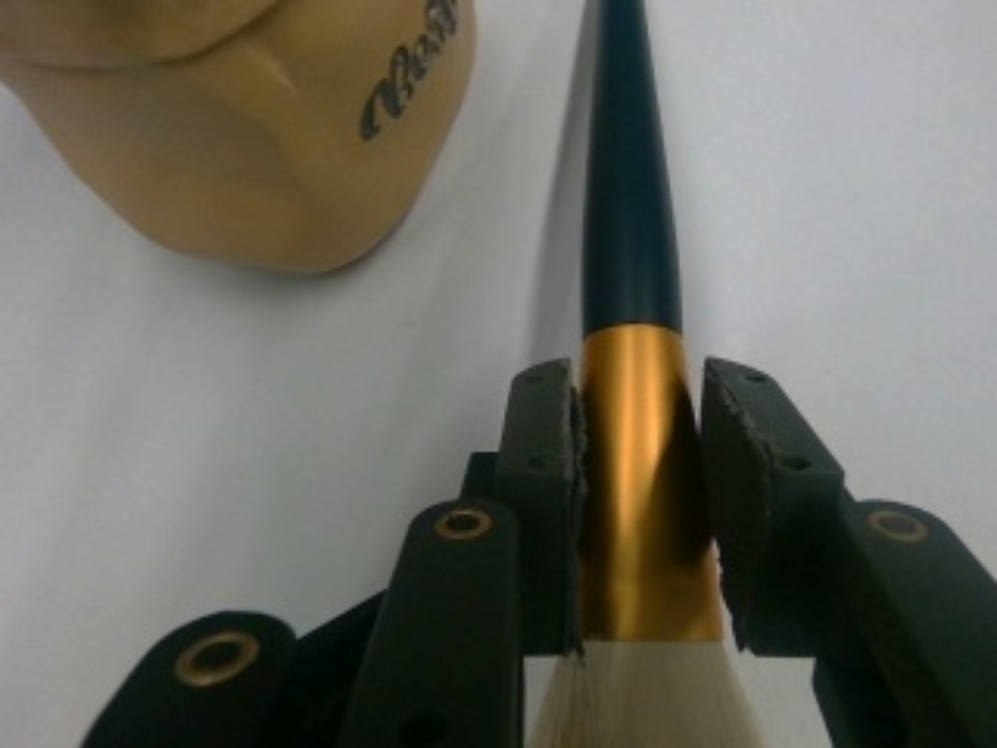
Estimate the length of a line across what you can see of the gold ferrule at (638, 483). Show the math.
True size: about 4.1 cm
Edge pixels: (623, 328), (654, 639)
Size in pixels = sqrt((654 - 623)^2 + (639 - 328)^2) = 313 px
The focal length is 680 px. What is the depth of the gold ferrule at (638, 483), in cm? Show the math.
Distance from the camera = focal length * true size / size in pixels = 680 * 4.1 / 313 = 8.9 cm
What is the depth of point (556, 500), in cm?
7.4
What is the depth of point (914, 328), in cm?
13.6
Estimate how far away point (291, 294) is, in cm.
13.9
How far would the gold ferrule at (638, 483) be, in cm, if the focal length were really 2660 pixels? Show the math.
Distance from the camera = focal length * true size / size in pixels = 2660 * 4.1 / 313 = 34.8 cm
